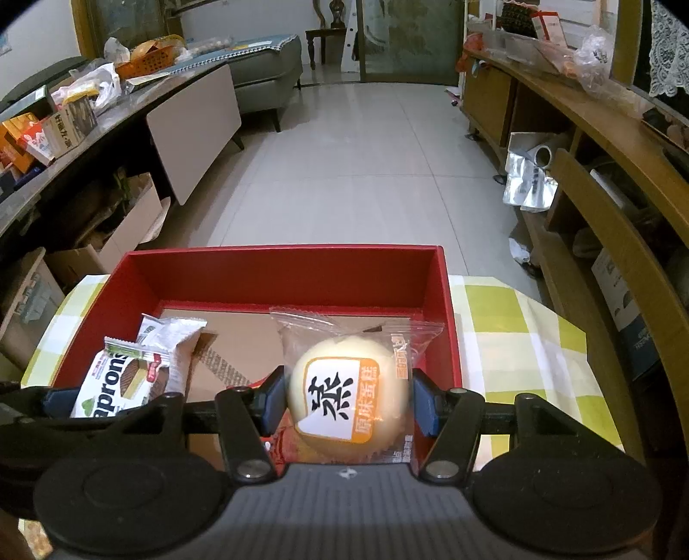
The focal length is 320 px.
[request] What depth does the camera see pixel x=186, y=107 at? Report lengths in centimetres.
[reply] approx. 69.0cm
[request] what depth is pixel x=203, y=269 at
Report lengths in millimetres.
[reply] approx. 259mm
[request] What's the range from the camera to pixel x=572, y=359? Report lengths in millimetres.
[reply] approx. 261mm
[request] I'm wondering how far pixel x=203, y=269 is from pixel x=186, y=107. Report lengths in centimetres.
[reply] approx. 73.3cm
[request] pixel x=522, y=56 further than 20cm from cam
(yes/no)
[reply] yes
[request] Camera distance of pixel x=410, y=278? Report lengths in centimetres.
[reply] approx. 24.9cm
